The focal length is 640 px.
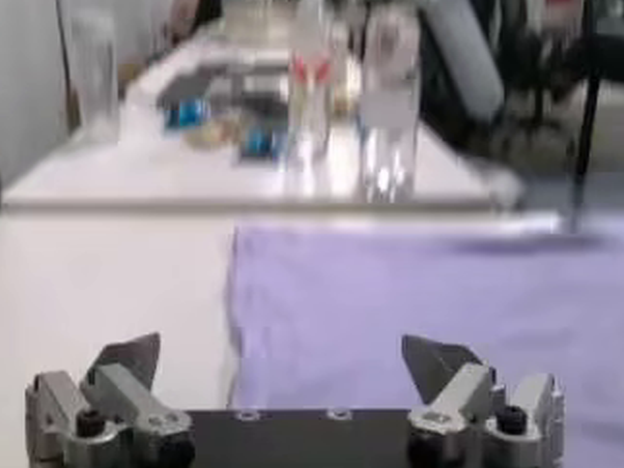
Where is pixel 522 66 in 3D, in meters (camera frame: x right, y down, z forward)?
(1.210, -0.971, 3.787)

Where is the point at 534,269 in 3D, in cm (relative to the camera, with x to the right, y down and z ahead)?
(18.9, 3.0, 57.3)

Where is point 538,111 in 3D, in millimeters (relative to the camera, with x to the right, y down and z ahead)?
(1357, -748, 3987)

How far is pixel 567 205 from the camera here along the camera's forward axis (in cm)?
307.6

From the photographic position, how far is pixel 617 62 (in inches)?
112.91

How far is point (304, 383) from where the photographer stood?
41.4 centimetres

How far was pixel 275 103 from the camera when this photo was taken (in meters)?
1.158

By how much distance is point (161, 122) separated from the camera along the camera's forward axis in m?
1.091

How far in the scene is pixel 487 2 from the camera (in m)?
3.871

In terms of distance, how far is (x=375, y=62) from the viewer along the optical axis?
72.4 cm

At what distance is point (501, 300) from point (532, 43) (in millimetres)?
3576

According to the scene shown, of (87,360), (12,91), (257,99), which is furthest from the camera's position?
(12,91)

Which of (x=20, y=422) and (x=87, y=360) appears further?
(x=87, y=360)

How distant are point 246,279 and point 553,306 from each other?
0.242m

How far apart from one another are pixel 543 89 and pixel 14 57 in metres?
2.982

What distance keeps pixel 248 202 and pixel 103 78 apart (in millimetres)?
373

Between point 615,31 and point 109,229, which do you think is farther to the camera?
point 615,31

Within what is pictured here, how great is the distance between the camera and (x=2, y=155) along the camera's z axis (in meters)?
2.305

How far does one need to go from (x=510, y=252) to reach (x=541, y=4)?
513.9 centimetres

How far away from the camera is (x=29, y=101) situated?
256.0cm

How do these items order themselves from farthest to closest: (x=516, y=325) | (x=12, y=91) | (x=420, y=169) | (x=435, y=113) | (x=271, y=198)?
(x=435, y=113)
(x=12, y=91)
(x=420, y=169)
(x=271, y=198)
(x=516, y=325)

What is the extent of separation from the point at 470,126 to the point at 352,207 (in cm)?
187.3

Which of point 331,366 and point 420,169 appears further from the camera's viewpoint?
point 420,169
